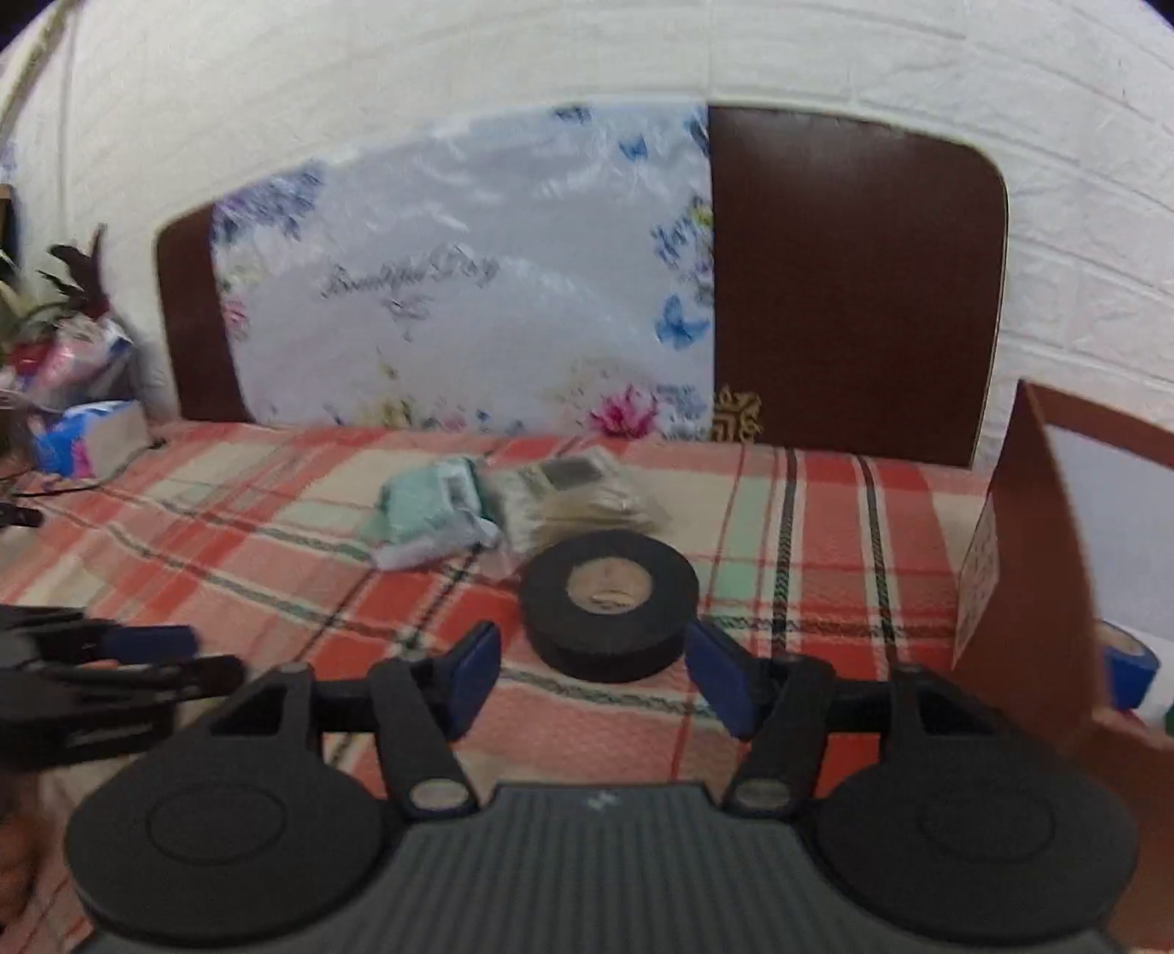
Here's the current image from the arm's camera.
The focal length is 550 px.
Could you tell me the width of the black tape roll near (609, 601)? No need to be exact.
7 cm

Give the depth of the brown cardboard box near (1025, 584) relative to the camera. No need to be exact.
12 cm

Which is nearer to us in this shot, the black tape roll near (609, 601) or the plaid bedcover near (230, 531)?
the black tape roll

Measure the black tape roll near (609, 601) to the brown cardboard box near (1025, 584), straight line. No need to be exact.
15 cm

